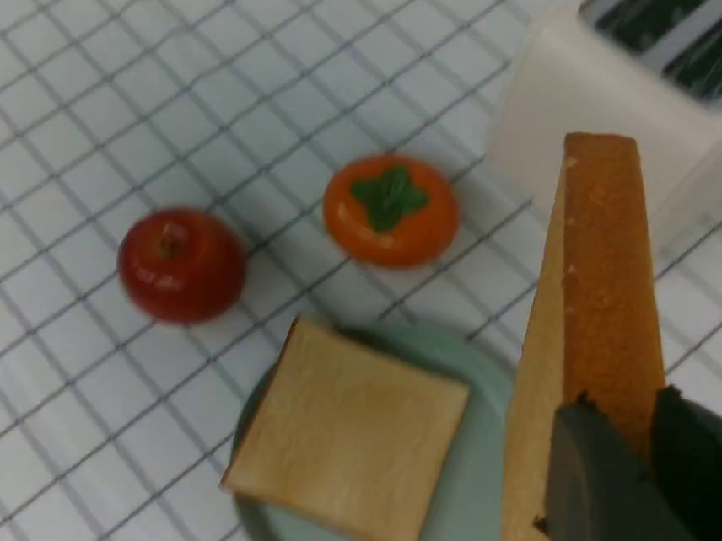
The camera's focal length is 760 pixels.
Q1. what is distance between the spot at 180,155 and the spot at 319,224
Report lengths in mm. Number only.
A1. 122

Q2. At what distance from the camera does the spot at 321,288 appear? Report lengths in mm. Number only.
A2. 519

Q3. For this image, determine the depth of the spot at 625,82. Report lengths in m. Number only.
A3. 0.389

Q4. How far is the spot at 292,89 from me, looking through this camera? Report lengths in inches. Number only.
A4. 23.2

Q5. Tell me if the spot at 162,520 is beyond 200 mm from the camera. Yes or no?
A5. Yes.

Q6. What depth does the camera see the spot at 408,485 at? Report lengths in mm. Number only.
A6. 426

